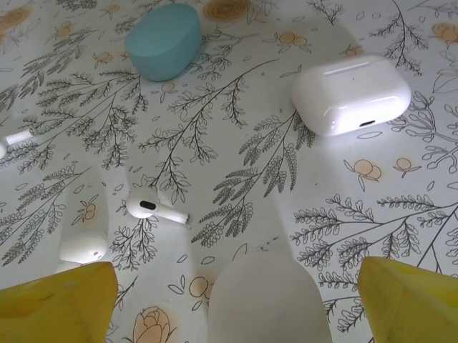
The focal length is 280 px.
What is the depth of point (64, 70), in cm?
21.2
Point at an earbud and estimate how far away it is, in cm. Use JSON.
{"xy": [142, 201], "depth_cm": 13.4}
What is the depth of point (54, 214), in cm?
14.9
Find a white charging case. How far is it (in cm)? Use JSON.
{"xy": [358, 92], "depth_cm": 14.1}
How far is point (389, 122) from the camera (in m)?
0.155
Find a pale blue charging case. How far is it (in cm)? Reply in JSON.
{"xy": [164, 42], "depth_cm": 17.4}
